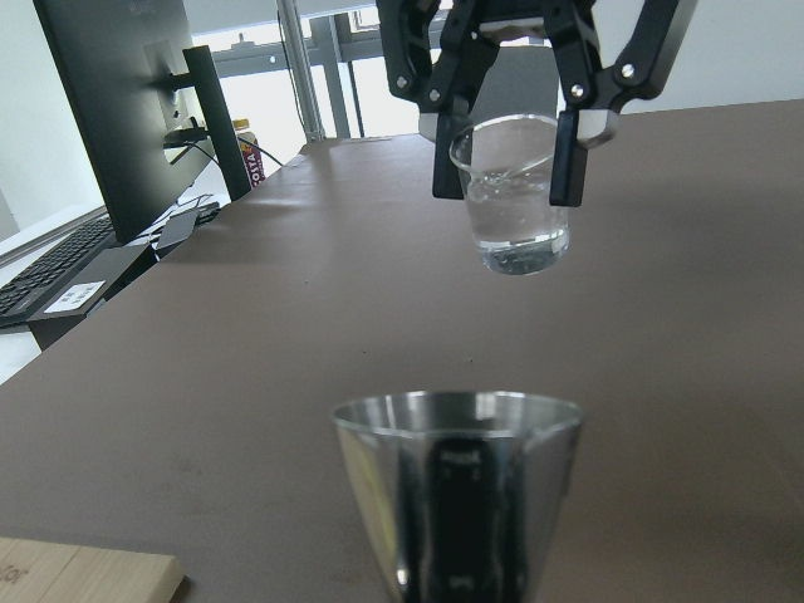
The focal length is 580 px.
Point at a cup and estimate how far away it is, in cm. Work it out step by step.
Position in the image: (500, 220)
Edges: (500, 116), (520, 273)
Apparent size = sqrt((520 - 500)^2 + (273 - 116)^2) = 158 px
Real size: about 6.7 cm
Distance = focal length * real size / apparent size = 580 * 6.7 / 158 = 24.6 cm
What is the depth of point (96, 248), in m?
1.068
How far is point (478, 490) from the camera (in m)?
0.094
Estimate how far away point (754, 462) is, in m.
0.344
